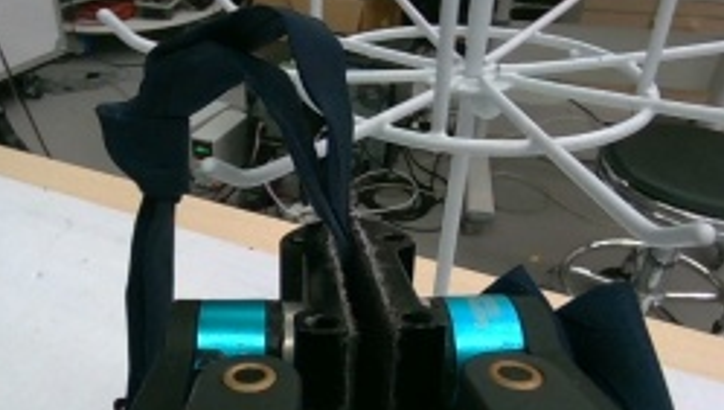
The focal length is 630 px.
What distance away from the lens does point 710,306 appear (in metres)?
1.521

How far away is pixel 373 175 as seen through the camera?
72.82 inches

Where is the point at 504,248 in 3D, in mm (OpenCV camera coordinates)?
(364, 117, 1707)

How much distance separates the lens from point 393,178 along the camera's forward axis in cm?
184.6

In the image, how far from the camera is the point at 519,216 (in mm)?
1854

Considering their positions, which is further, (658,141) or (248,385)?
(658,141)

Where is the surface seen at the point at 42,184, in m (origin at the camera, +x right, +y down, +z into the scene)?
(-0.276, -0.019, 0.517)

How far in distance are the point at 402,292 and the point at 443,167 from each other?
192.5 cm

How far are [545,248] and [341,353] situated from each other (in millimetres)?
1707

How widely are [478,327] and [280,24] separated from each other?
5.8cm

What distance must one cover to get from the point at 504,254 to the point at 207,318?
1654 millimetres

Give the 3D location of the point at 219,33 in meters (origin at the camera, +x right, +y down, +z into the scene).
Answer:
(-0.024, -0.029, 0.106)

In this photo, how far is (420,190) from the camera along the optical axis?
1848 millimetres

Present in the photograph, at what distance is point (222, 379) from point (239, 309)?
0.020m

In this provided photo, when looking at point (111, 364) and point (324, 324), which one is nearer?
point (324, 324)

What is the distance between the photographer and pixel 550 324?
8.6 cm

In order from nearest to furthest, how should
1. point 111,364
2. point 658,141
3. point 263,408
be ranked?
point 263,408 < point 111,364 < point 658,141

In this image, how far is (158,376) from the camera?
0.075 m

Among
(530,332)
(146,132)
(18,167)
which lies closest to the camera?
(530,332)

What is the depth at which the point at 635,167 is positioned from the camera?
44.39 inches

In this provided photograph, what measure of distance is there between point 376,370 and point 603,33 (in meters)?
1.900

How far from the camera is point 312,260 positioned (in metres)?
0.104

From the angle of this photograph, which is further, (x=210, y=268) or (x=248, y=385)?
(x=210, y=268)
